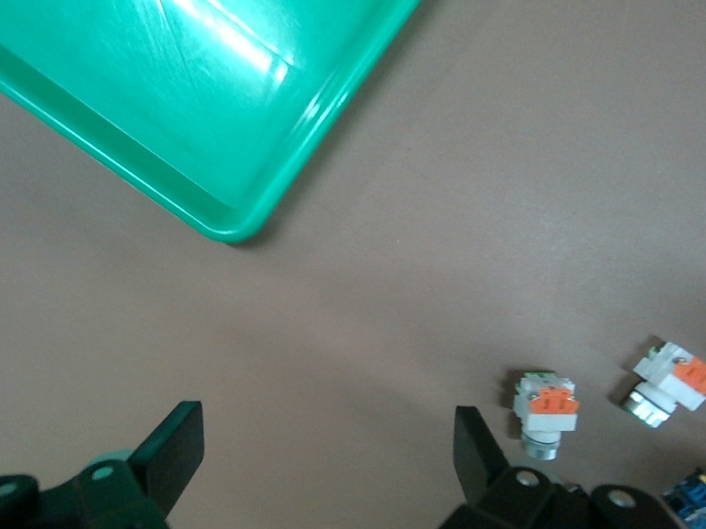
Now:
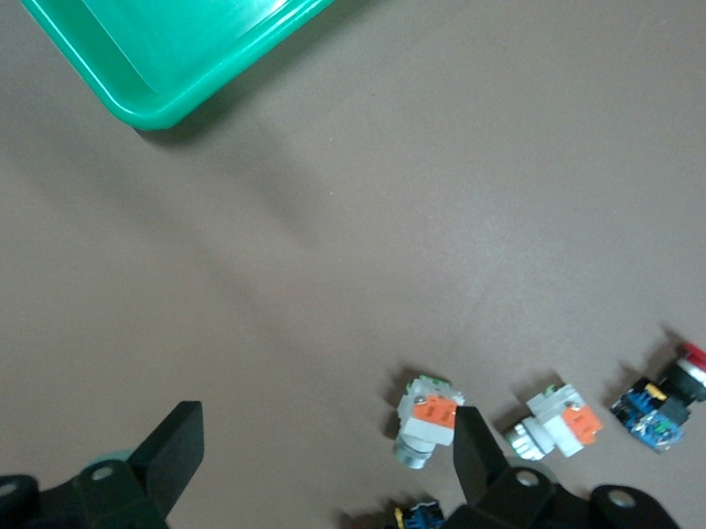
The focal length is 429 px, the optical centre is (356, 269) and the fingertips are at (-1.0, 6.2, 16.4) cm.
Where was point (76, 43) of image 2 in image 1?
[167, 193]
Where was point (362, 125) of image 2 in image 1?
[407, 176]
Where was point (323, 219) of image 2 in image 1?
[397, 265]
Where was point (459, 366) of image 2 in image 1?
[558, 355]
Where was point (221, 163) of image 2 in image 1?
[298, 247]
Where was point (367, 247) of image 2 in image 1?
[442, 276]
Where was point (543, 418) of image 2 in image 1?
[655, 380]
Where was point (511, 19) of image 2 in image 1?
[506, 46]
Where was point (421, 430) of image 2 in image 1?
[543, 423]
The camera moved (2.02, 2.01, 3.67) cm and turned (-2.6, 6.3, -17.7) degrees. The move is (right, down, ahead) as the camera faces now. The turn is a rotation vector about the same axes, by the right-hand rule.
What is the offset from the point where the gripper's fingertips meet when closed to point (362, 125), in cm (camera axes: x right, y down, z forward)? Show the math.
Match in image 1: (407, 176)
Lens distortion: small
Without the rotation = (407, 176) rotated by (2.6, -6.3, 17.7) degrees = (389, 170)
Shift in y = 170 − 125 = 45 px
Pixels from centre = 170 − 269 = -99 px
Depth = (focal length × move down − pixels from centre × move ahead) / shift = (429 × 2.01 − (-99) × 3.67) / 45 = (862.29 − (-363.33)) / 45 = 1225.62 / 45 = 27.2 cm
Right of the camera = (x − centre x) × depth / focal length = (362 − 356) × 27.2 / 429 = 0.4 cm
Down from the camera = (y − centre y) × depth / focal length = (125 − 269) × 27.2 / 429 = -9.1 cm
Offset = (right, down, depth) − fingertips = (0.4, -9.1, 27.2) − (-1.0, 6.2, 16.4) = (1.4, -15.3, 10.8) cm
Would the fingertips close on that exact spot? no
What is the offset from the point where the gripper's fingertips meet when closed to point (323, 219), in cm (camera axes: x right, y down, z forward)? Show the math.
Match in image 1: (397, 265)
Lens distortion: small
Without the rotation = (397, 265) rotated by (2.6, -6.3, 17.7) degrees = (353, 251)
Shift in y = 251 − 219 = 32 px
Pixels from centre = 251 − 269 = -18 px
Depth = (focal length × move down − pixels from centre × move ahead) / shift = (429 × 2.01 − (-18) × 3.67) / 32 = (862.29 − (-66.06)) / 32 = 928.35 / 32 = 29.0 cm
Right of the camera = (x − centre x) × depth / focal length = (323 − 356) × 29.0 / 429 = -2.2 cm
Down from the camera = (y − centre y) × depth / focal length = (219 − 269) × 29.0 / 429 = -3.4 cm
Offset = (right, down, depth) − fingertips = (-2.2, -3.4, 29.0) − (-1.0, 6.2, 16.4) = (-1.2, -9.6, 12.6) cm
Would the fingertips close on that exact spot? no
